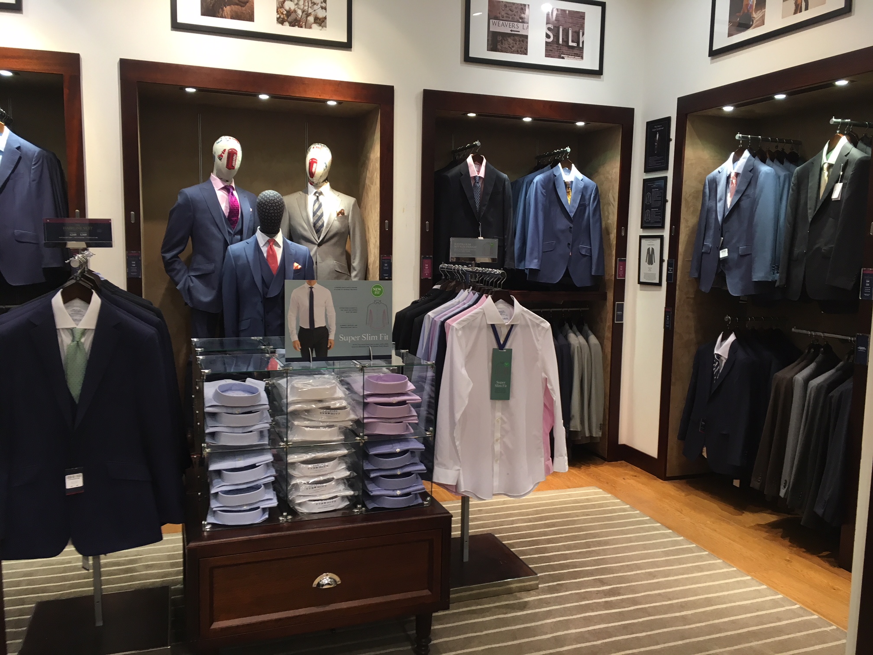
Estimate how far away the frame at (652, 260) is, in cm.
487.8
